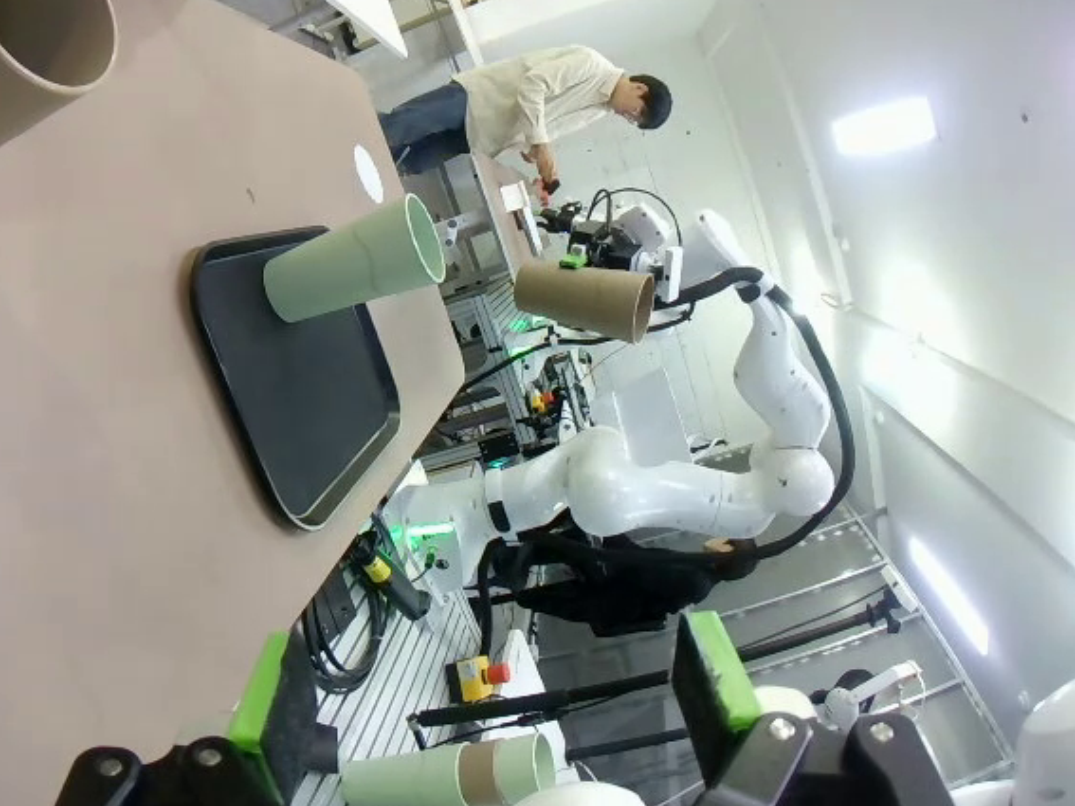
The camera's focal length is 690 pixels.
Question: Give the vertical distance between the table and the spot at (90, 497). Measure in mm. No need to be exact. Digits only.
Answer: 0

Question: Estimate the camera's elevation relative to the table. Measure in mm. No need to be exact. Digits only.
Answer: 316

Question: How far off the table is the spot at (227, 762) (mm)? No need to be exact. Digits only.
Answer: 242

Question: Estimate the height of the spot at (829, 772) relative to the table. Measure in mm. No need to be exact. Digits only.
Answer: 330

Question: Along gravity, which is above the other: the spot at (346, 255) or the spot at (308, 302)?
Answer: spot at (346, 255)

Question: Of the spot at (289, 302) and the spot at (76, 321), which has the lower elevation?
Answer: spot at (76, 321)

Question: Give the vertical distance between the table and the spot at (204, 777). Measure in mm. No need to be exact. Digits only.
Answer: 240

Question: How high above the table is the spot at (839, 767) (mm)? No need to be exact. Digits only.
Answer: 331

